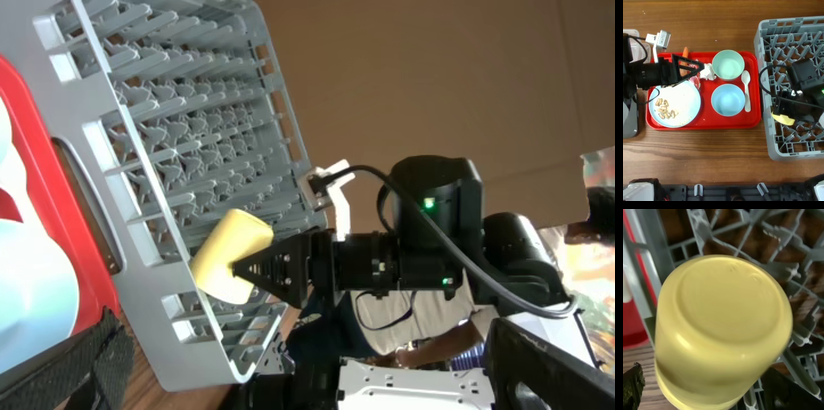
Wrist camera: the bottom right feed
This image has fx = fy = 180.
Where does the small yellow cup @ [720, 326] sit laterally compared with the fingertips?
Right by 0.7 cm
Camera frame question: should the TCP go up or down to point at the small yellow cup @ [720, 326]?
Up
